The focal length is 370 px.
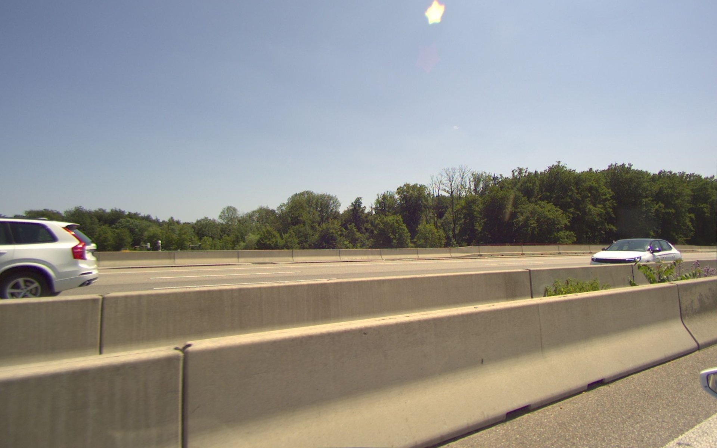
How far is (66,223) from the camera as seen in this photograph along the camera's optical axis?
7.67 metres

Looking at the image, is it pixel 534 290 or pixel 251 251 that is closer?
pixel 534 290

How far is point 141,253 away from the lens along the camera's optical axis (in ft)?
26.5

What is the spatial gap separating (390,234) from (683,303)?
73.4m

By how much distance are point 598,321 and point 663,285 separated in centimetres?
175

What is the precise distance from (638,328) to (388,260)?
19197mm

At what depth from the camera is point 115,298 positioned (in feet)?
26.5

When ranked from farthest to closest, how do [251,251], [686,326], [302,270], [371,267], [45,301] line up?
[251,251] → [371,267] → [302,270] → [45,301] → [686,326]

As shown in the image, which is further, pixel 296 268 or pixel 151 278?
pixel 296 268

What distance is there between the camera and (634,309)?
14.3ft

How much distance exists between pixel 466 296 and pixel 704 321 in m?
3.35

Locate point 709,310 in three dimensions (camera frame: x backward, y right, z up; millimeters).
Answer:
(-5440, 5155, -1196)

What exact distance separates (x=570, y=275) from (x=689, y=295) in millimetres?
1814

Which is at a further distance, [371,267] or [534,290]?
[371,267]

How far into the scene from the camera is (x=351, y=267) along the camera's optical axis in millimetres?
17585

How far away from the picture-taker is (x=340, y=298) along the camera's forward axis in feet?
14.5

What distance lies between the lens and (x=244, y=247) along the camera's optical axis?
2302cm

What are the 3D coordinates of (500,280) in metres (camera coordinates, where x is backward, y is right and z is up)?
(-5.92, 2.25, -0.83)

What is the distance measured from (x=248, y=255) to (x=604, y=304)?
21365 mm

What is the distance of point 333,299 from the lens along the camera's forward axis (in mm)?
4386

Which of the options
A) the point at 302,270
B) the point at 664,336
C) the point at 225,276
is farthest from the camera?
the point at 302,270

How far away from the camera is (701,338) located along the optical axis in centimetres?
486

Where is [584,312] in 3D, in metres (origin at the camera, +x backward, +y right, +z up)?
(-3.83, 2.32, -0.85)
